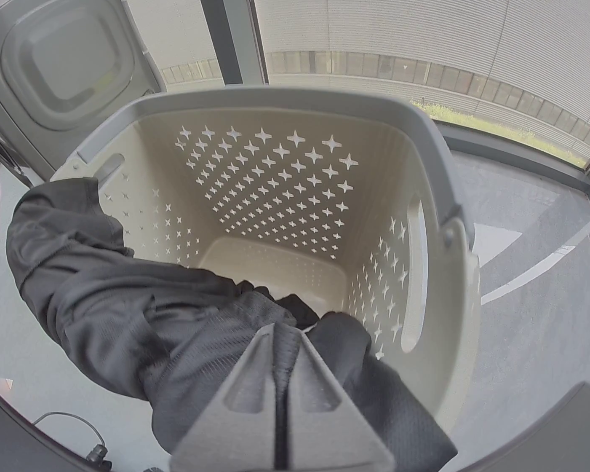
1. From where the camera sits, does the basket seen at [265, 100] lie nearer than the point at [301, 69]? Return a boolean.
True
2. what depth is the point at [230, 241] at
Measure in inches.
20 in from the camera.
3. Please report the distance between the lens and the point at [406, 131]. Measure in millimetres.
The point at [406, 131] sits about 162 mm away.
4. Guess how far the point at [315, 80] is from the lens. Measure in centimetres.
62 cm, roughly.
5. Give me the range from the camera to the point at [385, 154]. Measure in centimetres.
I'd estimate 16 cm.
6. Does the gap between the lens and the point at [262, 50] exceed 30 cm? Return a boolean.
True
